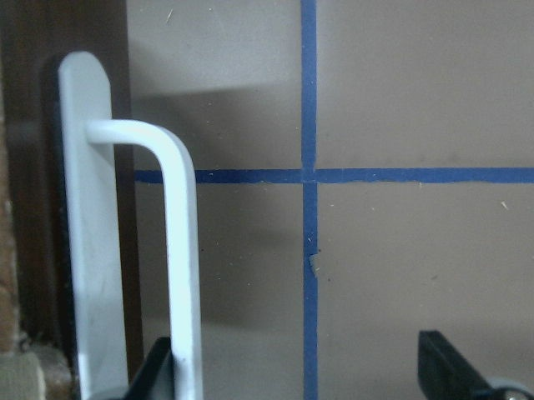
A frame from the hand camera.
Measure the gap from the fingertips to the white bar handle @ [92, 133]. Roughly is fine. 113 mm
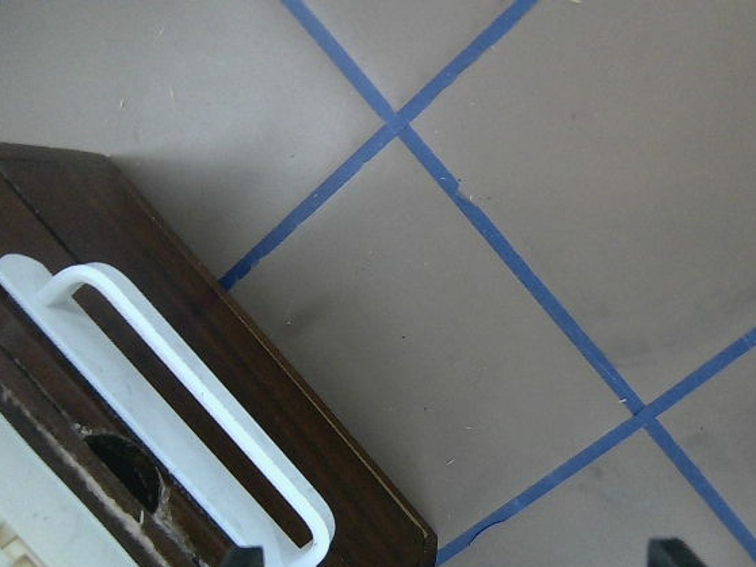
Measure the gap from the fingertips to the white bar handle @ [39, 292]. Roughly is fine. 206 mm
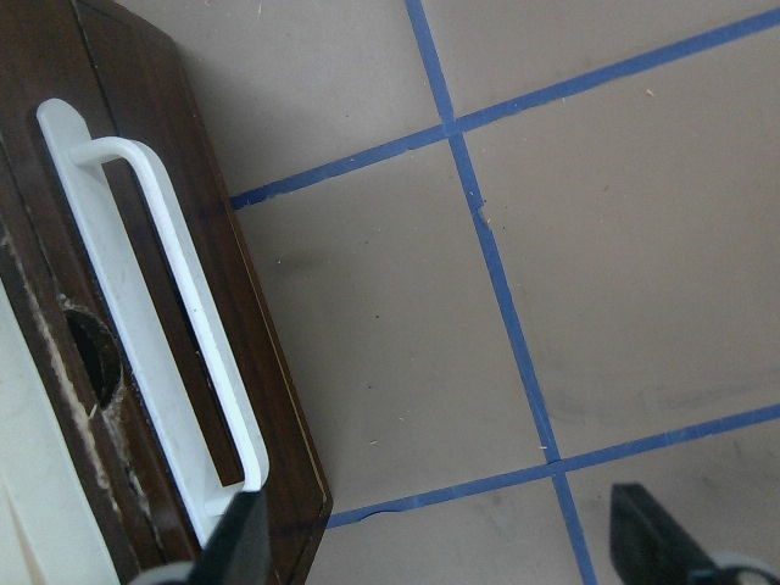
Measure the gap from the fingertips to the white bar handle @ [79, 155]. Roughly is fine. 188 mm
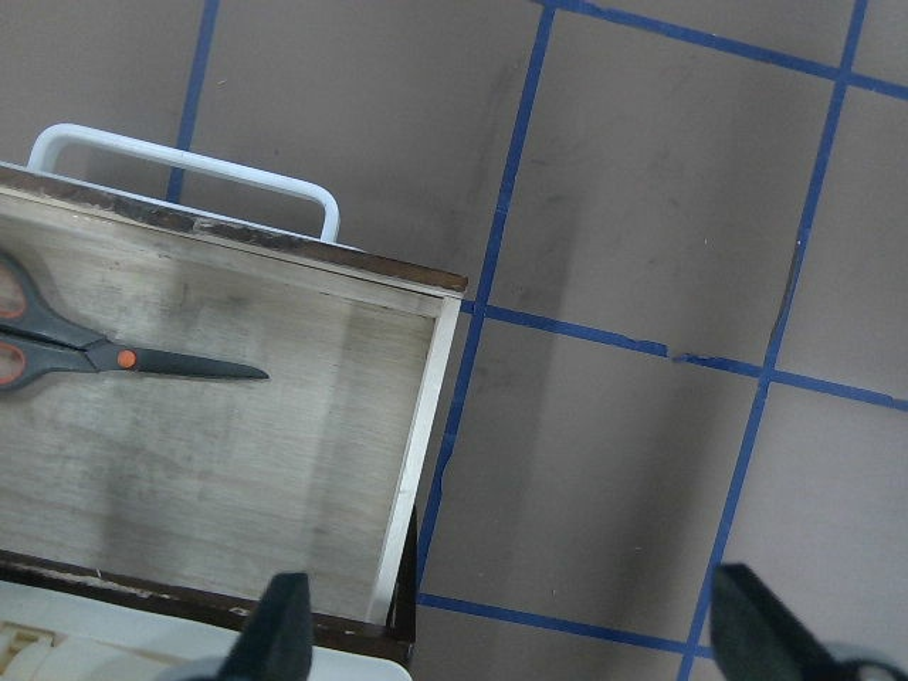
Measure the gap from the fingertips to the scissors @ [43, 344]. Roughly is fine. 331 mm
